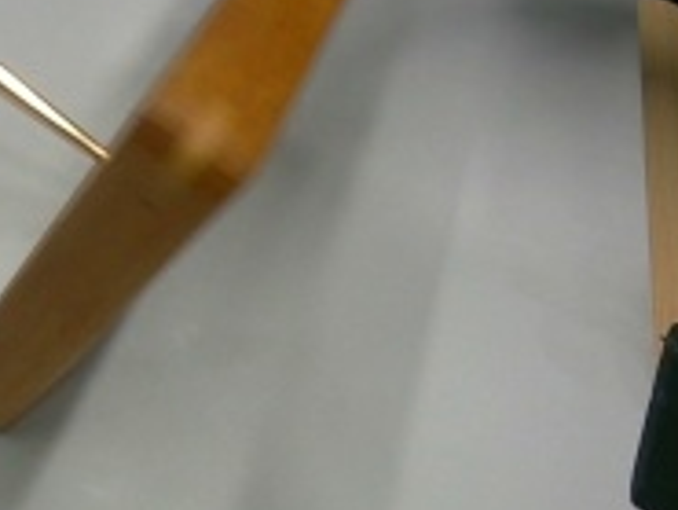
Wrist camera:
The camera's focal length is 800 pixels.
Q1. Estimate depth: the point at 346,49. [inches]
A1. roughly 13.9in

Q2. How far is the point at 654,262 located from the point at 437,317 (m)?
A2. roughly 0.114m

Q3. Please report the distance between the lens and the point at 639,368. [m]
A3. roughly 0.263m

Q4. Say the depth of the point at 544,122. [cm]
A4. roughly 34.6cm

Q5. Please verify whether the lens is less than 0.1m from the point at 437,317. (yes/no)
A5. no

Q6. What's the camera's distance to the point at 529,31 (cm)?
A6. roughly 39.4cm

